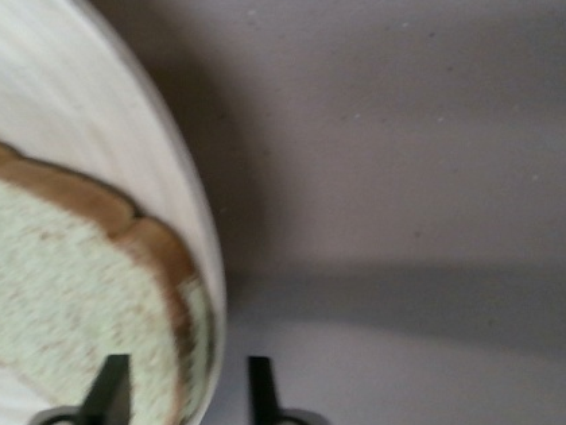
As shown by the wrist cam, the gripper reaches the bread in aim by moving up.
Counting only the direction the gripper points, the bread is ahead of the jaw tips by 1.7 inches.
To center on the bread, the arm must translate left.
